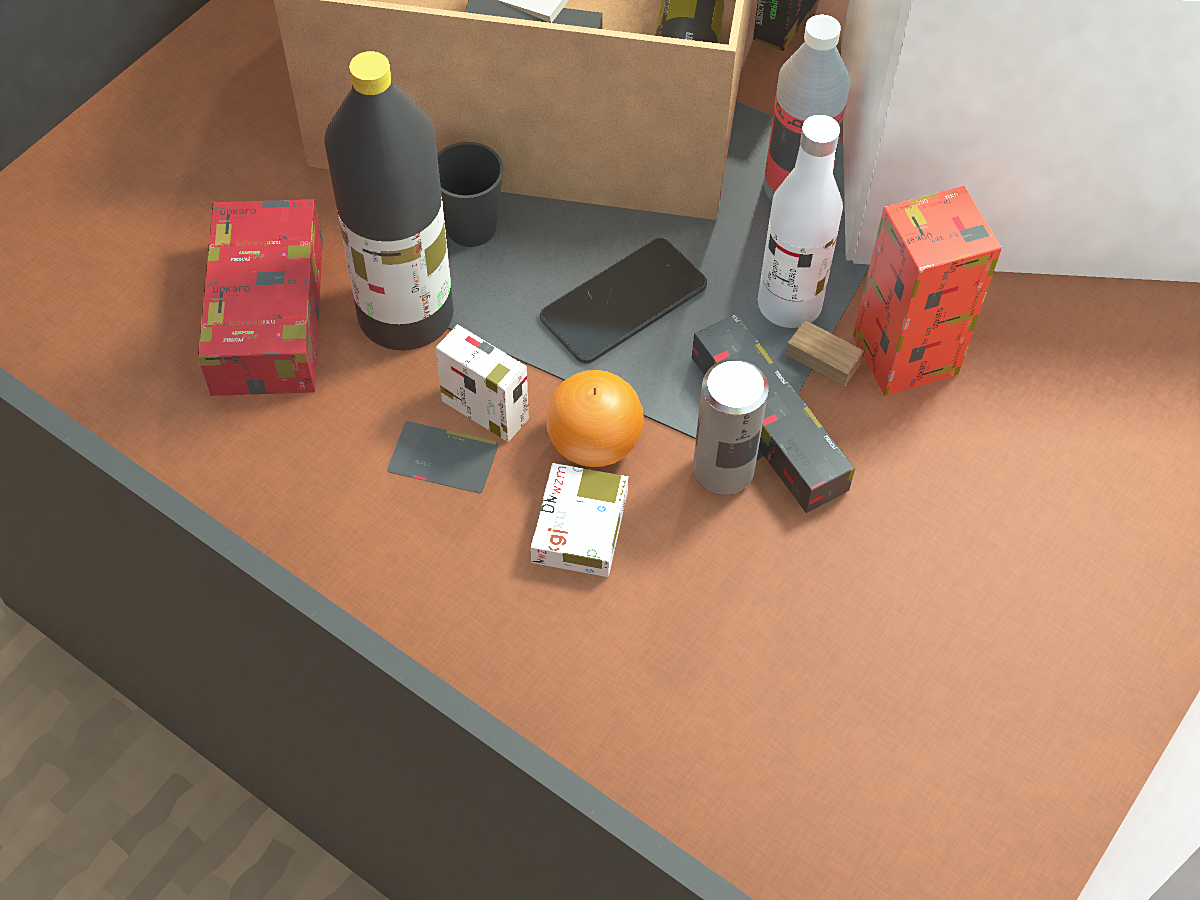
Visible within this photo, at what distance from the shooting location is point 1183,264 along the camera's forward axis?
5.038 ft

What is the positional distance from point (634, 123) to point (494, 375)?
27.8 cm

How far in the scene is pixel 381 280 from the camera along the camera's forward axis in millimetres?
1419

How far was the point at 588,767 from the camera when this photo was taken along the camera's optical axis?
130.1 cm

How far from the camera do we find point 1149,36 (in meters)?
1.303

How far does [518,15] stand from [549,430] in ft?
1.458

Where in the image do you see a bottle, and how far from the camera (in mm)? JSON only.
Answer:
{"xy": [390, 209], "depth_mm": 1340}

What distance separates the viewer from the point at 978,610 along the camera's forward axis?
1.377 metres

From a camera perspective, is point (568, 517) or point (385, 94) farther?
point (568, 517)

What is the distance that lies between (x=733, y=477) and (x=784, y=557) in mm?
80

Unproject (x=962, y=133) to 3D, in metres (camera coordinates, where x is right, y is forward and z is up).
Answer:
(0.306, 1.407, 0.267)

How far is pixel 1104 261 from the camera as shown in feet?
5.048

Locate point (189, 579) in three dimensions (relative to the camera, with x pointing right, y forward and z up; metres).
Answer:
(-0.338, 1.371, -0.106)

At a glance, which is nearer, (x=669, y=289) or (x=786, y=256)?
(x=786, y=256)

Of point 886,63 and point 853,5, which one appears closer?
point 886,63

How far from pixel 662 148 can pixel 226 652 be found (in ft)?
1.962

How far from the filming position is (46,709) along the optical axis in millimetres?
1962

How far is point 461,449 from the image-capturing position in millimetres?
1452
